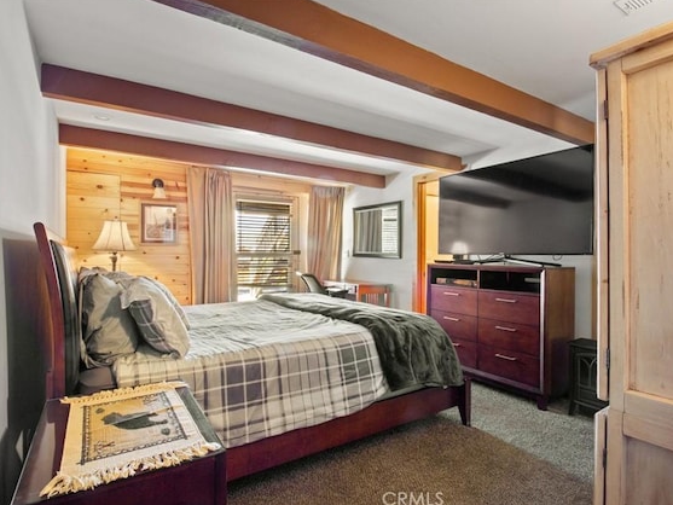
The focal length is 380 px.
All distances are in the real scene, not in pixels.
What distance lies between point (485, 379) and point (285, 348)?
231 cm

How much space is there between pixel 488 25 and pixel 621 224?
4.25 ft

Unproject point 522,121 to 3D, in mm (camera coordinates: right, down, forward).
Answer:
(1348, -954, 2810)

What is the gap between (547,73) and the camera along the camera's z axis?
98.1 inches

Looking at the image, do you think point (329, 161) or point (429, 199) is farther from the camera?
point (429, 199)

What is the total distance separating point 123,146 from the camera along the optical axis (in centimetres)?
362

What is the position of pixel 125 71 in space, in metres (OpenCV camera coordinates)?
(-1.37, -1.17, 2.39)

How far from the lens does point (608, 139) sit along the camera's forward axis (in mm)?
1303

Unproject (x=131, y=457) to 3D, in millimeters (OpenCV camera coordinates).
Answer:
(-520, 517, 933)

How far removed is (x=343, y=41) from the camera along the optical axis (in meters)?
1.86

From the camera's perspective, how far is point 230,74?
7.99ft

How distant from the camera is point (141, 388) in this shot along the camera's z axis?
1440 mm

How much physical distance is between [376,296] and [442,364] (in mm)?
3029

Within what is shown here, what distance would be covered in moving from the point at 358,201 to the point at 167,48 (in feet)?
13.8

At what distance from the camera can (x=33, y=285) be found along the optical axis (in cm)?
164

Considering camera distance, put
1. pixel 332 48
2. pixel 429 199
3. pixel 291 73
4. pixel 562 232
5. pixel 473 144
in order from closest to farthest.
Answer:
pixel 332 48 < pixel 291 73 < pixel 562 232 < pixel 473 144 < pixel 429 199

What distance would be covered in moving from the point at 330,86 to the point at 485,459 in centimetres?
255

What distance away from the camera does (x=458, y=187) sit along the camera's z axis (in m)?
4.12

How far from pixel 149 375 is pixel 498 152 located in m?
3.96

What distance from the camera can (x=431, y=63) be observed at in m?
2.23

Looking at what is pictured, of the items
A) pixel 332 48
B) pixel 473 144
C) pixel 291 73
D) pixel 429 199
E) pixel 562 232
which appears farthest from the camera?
pixel 429 199

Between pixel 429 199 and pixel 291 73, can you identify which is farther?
pixel 429 199
